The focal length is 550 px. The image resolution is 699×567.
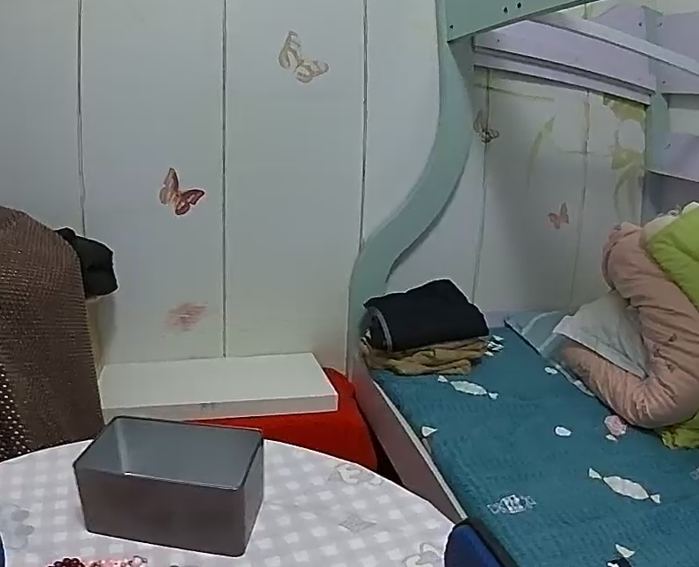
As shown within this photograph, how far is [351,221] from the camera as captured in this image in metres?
1.614

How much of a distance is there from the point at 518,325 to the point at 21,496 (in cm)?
161.3

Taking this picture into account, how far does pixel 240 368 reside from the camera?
1532 mm

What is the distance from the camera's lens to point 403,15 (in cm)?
150.8

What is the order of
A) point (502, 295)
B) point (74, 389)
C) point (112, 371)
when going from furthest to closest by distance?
point (502, 295)
point (112, 371)
point (74, 389)

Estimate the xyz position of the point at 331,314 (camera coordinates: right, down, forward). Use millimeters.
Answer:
(-54, 94, 1668)

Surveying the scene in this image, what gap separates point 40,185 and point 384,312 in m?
1.013

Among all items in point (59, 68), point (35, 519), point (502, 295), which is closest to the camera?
point (35, 519)

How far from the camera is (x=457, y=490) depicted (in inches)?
38.84

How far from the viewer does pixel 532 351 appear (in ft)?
5.414

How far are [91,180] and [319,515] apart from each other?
1257 mm

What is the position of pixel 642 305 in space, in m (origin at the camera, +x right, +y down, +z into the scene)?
(0.767, 0.026, 1.278)

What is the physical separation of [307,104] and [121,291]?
29.91 inches

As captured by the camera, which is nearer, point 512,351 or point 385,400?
point 385,400

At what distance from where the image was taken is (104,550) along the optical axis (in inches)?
14.71

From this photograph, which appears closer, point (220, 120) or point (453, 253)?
point (220, 120)

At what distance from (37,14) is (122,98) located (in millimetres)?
367

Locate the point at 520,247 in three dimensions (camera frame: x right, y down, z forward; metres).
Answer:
(0.576, -0.133, 1.774)

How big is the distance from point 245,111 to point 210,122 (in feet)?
0.329

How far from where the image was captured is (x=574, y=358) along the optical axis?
57.72 inches

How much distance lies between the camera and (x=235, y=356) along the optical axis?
1.617 meters

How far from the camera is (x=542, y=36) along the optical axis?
1.588 meters

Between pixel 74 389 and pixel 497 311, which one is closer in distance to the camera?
pixel 74 389
